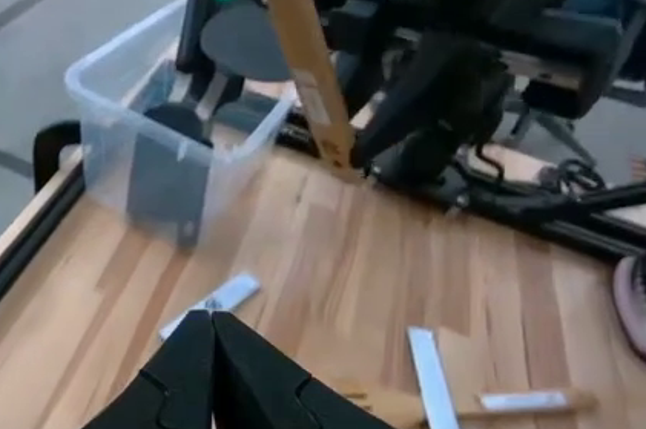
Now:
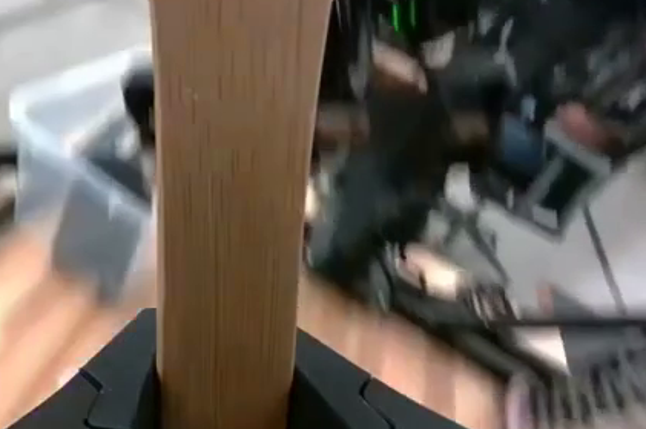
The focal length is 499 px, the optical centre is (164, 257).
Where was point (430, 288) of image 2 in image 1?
[511, 184]
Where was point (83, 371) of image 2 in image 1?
on the gripper
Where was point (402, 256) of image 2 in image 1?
[479, 157]
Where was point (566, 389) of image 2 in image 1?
out of view
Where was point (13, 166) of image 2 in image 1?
[73, 139]
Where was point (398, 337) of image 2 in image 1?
[484, 237]
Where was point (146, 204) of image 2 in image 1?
[210, 149]
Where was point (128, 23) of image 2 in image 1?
out of view
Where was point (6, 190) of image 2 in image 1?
[73, 163]
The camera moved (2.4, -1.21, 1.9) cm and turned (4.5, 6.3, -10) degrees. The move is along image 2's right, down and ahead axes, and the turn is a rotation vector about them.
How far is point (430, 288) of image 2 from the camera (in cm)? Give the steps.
Same point in image 1: (511, 184)
Lens distortion: small
Corrected for the turn = (511, 184) rotated by (-4.5, -6.3, 10) degrees = (438, 279)
Shift in y = 279 - 288 = -9 px, too small to triangulate
Estimated depth ~ 69.3 cm
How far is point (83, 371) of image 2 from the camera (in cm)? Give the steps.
Same point in image 1: it moves with the camera, so can't triangulate
Estimated depth ~ 7.7 cm
